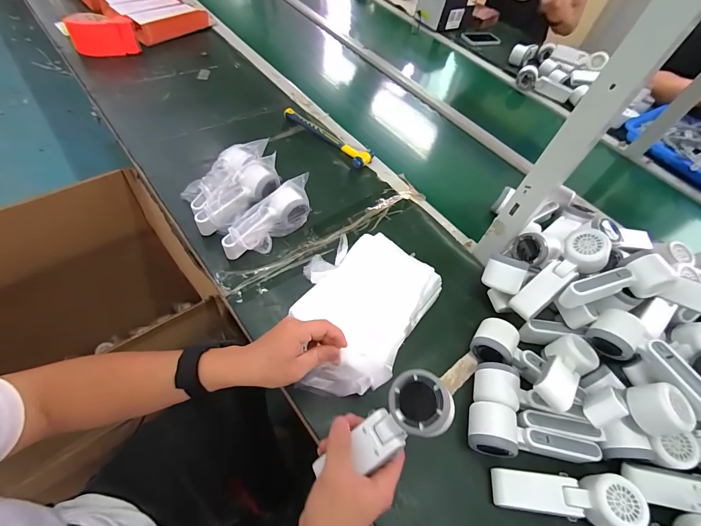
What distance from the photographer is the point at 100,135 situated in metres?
1.753

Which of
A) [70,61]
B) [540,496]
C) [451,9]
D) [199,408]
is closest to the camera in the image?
[540,496]

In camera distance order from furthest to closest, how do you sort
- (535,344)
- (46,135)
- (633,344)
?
1. (46,135)
2. (535,344)
3. (633,344)

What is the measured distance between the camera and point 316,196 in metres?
0.677

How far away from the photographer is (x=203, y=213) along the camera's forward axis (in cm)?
55.8

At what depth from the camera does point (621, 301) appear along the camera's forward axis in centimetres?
52.2

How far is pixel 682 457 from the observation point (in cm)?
43.0

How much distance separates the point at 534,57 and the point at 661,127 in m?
0.529

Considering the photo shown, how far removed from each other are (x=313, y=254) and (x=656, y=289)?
529 mm

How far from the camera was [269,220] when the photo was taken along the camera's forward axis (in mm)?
575

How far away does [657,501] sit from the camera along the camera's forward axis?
16.90 inches

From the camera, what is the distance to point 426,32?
1249 millimetres

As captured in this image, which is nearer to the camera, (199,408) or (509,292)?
(509,292)

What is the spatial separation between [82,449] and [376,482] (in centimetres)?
64.4

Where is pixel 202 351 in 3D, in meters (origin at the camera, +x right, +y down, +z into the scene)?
(-0.175, 0.103, 0.398)

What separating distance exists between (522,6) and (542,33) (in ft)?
0.529

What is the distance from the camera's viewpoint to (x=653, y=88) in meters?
1.053

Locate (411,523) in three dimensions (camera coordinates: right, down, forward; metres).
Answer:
(0.073, 0.308, 0.399)

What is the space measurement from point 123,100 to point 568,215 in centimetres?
100.9

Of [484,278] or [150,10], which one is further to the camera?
[150,10]

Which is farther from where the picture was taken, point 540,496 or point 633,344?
point 633,344

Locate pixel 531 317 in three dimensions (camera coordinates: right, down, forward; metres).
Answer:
(0.281, 0.085, 0.526)

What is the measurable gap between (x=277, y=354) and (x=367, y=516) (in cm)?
17.4
